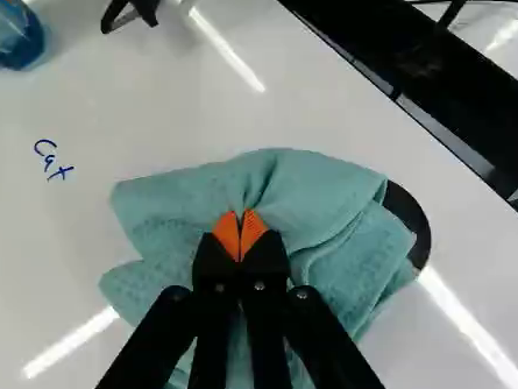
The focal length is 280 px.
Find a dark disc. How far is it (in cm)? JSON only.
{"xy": [414, 209], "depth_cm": 21.3}
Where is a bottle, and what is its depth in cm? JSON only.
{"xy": [12, 34], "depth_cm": 28.6}
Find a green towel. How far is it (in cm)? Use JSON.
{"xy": [307, 195], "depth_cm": 19.1}
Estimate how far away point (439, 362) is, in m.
0.18
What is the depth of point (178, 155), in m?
0.26
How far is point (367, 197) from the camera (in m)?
0.19
